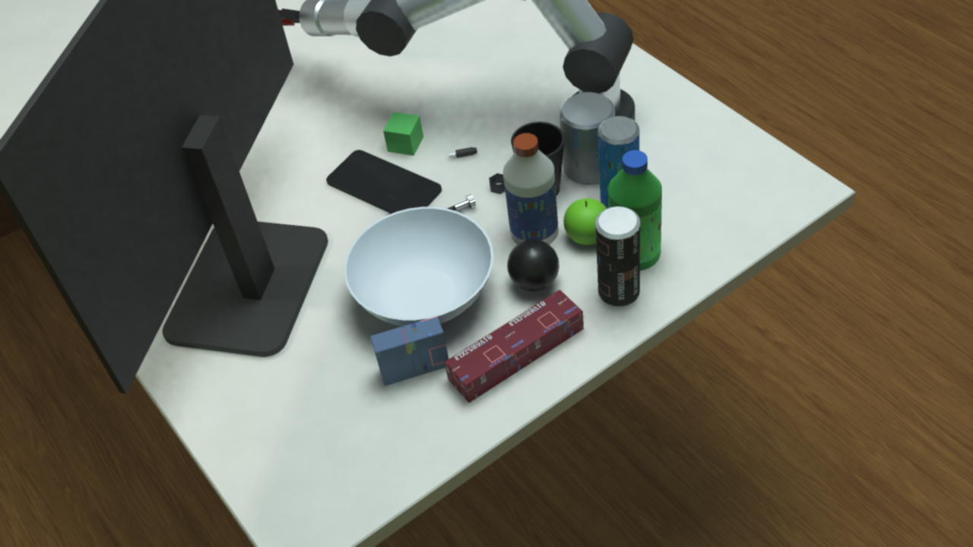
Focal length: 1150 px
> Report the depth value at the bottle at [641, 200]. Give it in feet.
About 4.6 feet
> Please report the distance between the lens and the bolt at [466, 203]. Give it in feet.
About 5.2 feet
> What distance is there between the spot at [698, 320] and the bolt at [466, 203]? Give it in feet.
About 3.0 feet
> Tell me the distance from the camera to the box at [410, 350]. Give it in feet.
About 4.5 feet
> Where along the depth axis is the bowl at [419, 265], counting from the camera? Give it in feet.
About 5.0 feet
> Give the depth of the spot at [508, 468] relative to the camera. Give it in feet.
About 7.0 feet
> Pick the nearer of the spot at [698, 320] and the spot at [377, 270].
The spot at [377, 270]
